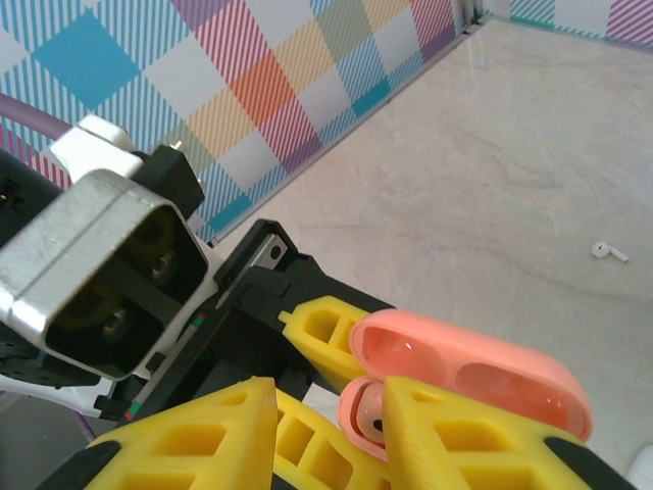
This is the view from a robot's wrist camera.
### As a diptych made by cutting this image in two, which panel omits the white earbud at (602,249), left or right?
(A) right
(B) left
B

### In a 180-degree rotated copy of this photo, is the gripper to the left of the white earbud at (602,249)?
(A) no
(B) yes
A

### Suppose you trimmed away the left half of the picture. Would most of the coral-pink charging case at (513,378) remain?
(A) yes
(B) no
A

